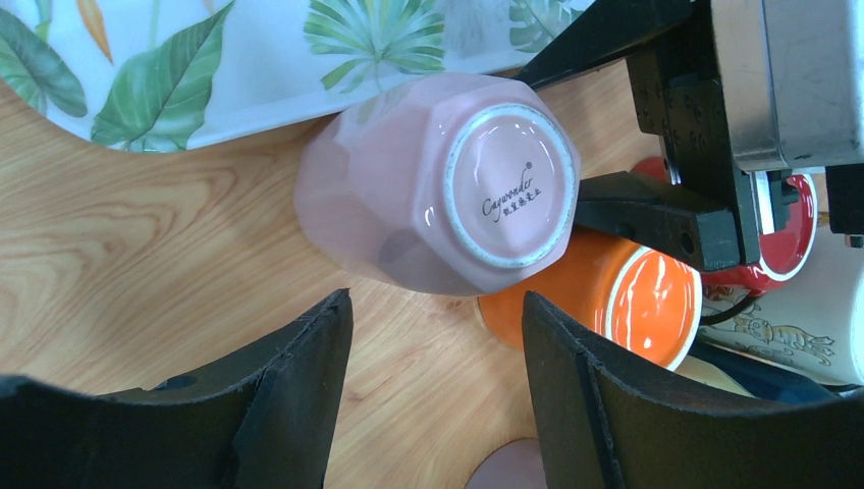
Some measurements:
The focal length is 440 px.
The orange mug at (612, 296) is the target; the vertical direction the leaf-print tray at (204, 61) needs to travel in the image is down.
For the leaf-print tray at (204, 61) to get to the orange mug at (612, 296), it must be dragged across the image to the right.
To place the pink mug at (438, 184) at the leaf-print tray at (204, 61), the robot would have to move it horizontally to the left in the image.
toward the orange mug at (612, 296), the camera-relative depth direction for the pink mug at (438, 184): farther
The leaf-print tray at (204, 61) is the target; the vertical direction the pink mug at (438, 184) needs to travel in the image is up.
